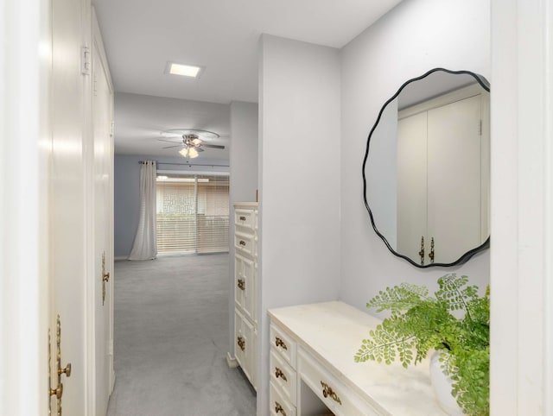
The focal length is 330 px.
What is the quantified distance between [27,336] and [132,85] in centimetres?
292

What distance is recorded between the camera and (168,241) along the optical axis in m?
8.79

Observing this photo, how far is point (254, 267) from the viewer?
235 cm

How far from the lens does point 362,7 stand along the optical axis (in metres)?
1.72

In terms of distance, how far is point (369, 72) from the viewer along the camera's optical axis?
1915 mm

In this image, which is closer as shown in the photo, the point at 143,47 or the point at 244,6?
the point at 244,6

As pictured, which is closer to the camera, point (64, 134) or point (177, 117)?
point (64, 134)

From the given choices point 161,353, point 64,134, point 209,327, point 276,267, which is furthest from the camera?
point 209,327

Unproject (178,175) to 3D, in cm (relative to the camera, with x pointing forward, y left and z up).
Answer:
(883, 260, 86)

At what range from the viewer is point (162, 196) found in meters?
8.73

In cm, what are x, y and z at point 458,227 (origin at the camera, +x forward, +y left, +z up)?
(139, -76, -8)

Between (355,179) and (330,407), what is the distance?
4.02 feet

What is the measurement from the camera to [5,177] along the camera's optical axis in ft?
1.12

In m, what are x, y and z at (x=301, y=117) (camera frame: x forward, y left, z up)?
(2.06, -0.15, 0.56)

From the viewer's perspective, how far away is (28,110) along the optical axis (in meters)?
0.36

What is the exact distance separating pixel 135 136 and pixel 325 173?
4.59m

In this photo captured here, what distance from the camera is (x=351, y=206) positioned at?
2.07 meters

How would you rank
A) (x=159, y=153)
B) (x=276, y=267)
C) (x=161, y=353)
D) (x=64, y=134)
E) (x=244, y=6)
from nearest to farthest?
(x=64, y=134), (x=244, y=6), (x=276, y=267), (x=161, y=353), (x=159, y=153)

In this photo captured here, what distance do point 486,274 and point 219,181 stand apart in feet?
27.4

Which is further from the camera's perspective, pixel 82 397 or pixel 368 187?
pixel 368 187

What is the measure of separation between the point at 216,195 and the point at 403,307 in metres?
8.50

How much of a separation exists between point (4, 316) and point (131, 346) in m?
3.51

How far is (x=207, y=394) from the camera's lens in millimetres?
2523
